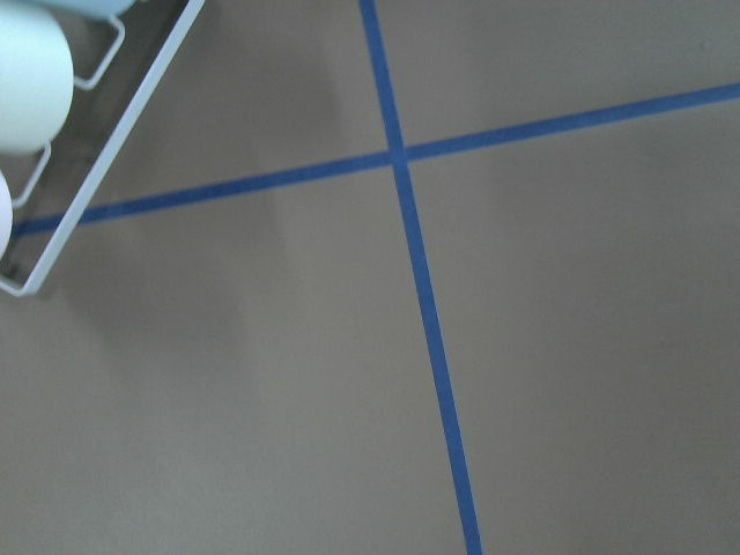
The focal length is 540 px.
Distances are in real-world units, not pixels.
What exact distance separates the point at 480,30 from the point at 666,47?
12.2 cm

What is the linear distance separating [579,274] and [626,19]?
17.0 centimetres

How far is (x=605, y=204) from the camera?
0.348 metres

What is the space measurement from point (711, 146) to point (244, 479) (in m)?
0.372

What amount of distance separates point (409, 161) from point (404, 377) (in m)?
0.140

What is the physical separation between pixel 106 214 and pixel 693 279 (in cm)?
38.2

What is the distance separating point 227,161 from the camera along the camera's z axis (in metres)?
0.349

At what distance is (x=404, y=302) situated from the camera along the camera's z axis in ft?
1.142

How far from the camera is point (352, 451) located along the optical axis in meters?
0.347

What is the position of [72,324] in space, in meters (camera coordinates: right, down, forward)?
(-0.194, 0.028, 0.349)

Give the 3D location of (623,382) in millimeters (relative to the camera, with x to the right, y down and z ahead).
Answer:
(163, 65, 346)

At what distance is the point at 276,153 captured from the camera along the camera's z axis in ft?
1.146

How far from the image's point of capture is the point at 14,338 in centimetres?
34.9

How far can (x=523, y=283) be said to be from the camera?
1.140 feet

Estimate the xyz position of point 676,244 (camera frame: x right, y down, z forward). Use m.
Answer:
(0.198, -0.023, 0.347)

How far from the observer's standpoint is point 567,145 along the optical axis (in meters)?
0.348

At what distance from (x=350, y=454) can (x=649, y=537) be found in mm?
200

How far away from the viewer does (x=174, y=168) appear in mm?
350
